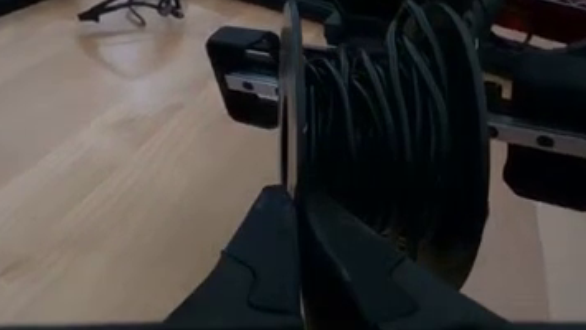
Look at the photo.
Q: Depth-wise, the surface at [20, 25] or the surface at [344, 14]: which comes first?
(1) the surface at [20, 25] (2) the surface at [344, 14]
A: 2
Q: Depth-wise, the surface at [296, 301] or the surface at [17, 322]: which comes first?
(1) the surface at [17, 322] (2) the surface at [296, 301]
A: 2
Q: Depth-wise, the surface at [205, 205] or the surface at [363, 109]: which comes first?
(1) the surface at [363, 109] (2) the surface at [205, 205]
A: 1
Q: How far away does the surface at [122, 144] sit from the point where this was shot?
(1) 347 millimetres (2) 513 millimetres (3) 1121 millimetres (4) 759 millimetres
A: 1
